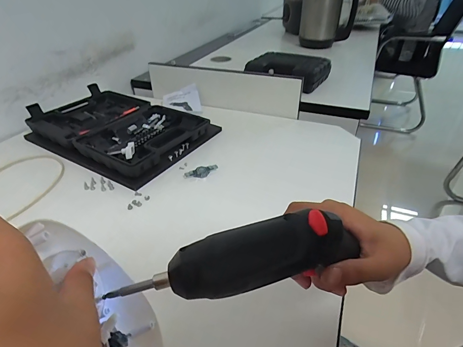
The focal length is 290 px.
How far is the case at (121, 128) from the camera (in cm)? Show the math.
Edges: (26, 107), (185, 157)
Actual span ≈ 35.1 cm
Apparent span = √((185 − 26)² + (157 − 107)²) = 167 px
Depth = focal length × actual span / apparent span = 290 × 35.1 / 167 = 61.0 cm
